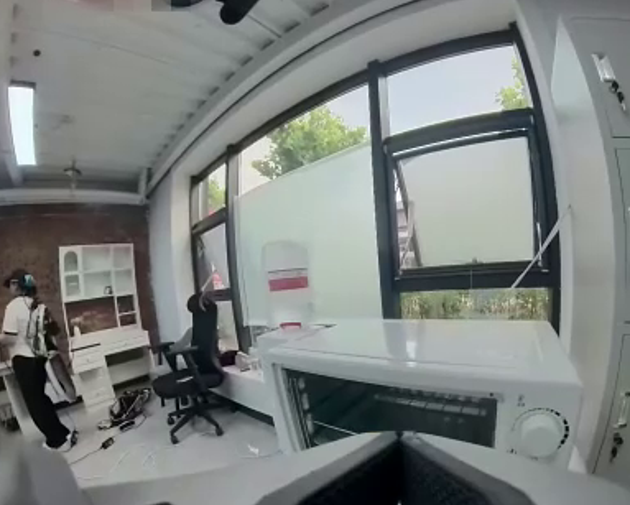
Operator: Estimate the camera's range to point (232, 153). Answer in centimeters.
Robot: 287.6 cm, roughly.
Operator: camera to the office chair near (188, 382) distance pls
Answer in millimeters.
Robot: Maybe 1889 mm.
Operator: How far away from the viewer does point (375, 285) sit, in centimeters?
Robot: Its depth is about 161.7 cm.
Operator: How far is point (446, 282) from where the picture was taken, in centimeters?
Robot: It's about 122.4 cm away.
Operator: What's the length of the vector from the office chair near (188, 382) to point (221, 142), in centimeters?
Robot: 236.9 cm
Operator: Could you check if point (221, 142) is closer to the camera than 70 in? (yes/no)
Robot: No.
